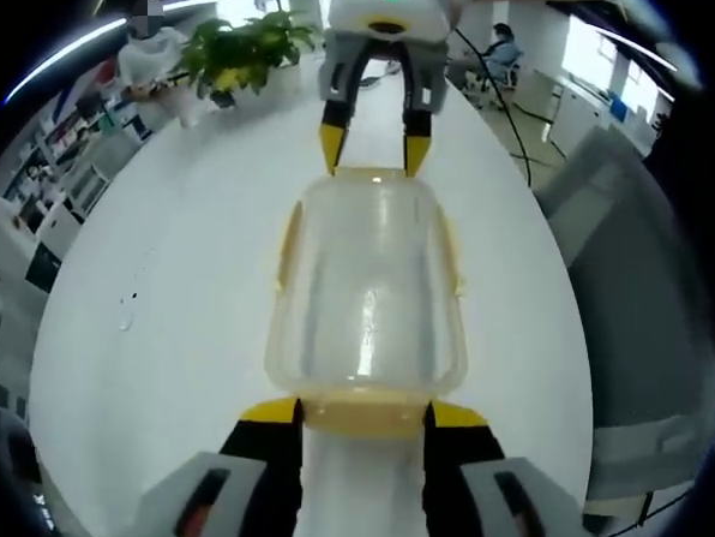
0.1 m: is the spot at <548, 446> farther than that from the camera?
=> yes
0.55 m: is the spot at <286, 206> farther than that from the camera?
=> no
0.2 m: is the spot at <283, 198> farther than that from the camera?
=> yes
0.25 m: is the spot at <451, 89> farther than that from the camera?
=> yes
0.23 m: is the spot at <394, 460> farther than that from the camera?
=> no
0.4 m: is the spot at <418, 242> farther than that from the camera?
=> no
